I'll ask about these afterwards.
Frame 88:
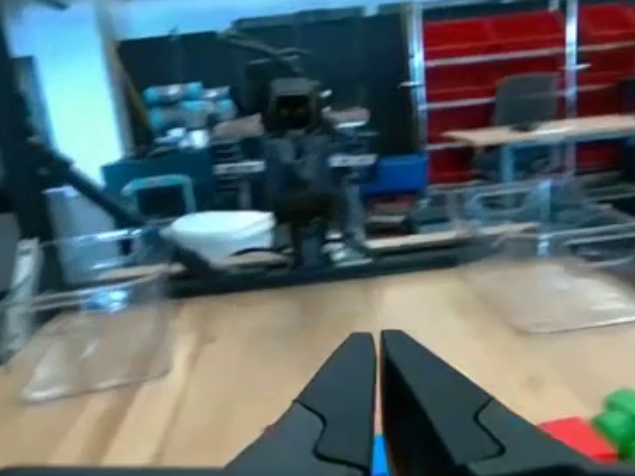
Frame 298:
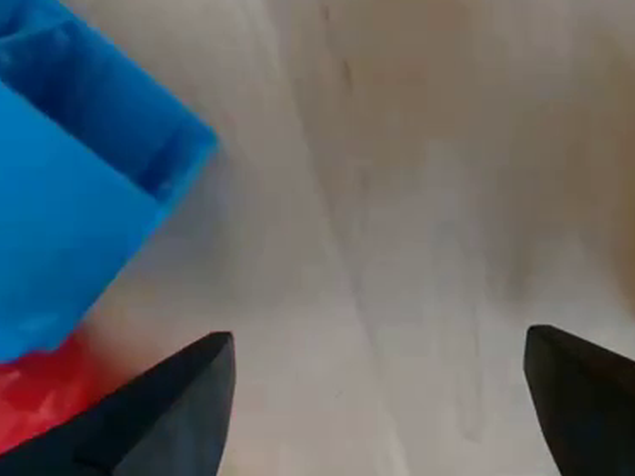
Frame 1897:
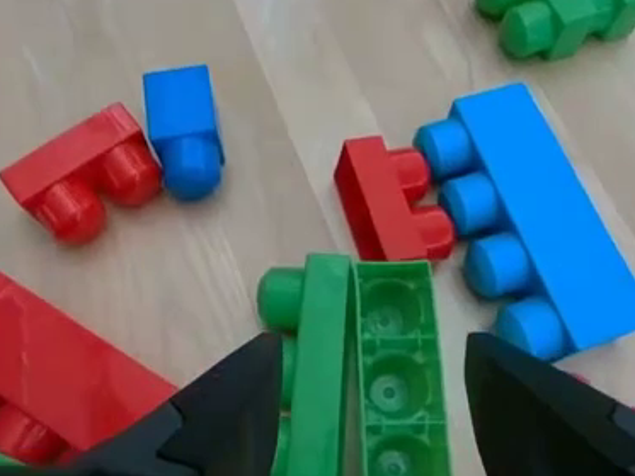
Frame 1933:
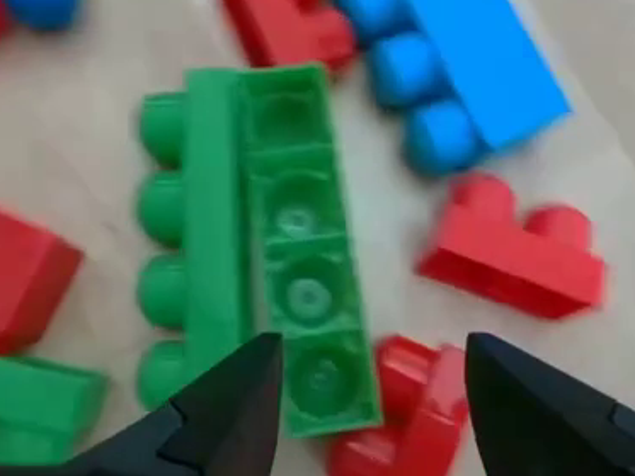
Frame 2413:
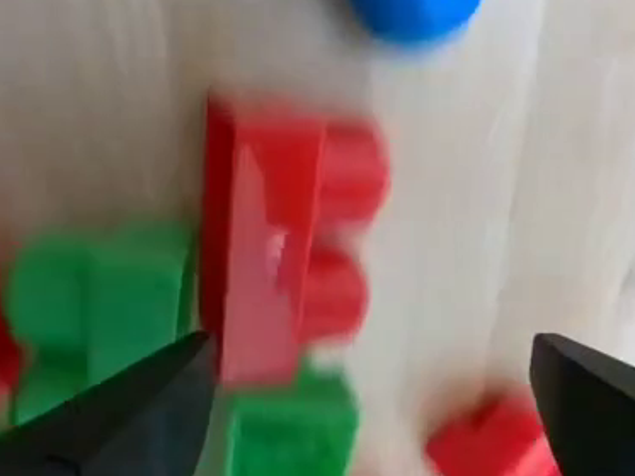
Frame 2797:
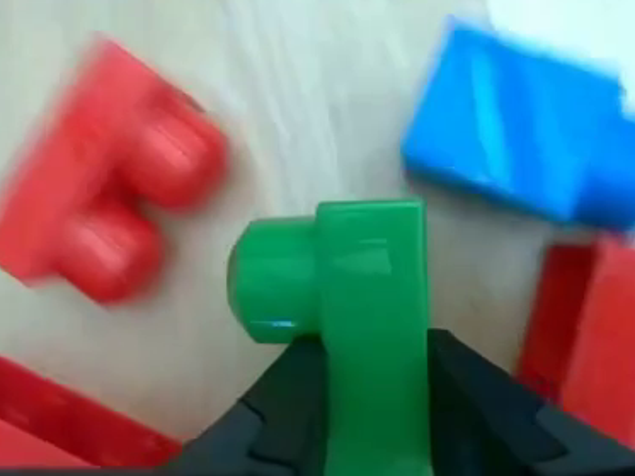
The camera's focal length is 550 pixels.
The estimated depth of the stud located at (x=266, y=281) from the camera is 0.10 m.
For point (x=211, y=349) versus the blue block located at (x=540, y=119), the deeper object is point (x=211, y=349).
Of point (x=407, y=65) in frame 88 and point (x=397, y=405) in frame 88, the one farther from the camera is point (x=407, y=65) in frame 88.
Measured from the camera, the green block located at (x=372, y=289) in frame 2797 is 0.10 m away.
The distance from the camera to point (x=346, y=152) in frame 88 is 0.61 m.
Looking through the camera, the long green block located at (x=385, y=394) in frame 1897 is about 0.20 m away.
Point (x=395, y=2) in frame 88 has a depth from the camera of 4.66 m.
